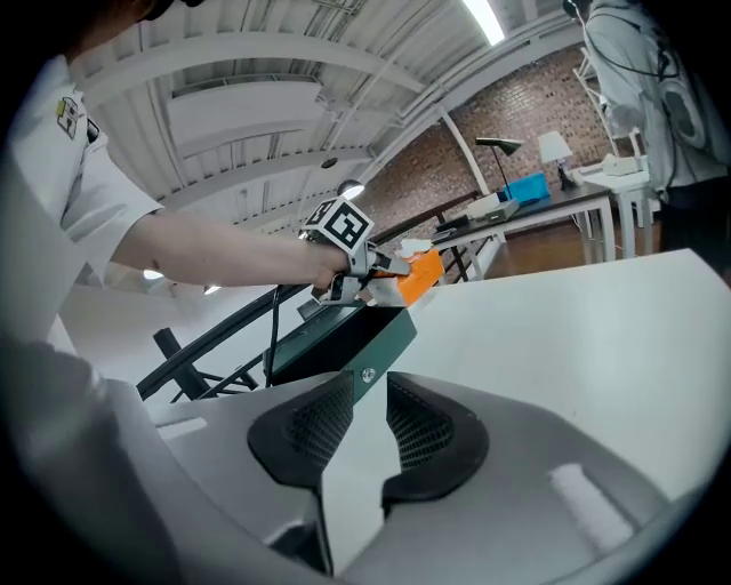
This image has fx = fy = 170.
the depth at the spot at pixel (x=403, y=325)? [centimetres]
Roughly 26.0 cm
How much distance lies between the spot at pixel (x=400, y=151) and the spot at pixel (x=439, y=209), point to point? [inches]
Roughly 84.5 in
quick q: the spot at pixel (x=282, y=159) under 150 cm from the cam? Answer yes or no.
No
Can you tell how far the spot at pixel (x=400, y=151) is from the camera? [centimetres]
Roughly 266.4 cm
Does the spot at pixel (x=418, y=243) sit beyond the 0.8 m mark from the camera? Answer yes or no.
No
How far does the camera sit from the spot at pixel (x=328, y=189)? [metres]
Roughly 3.742 m
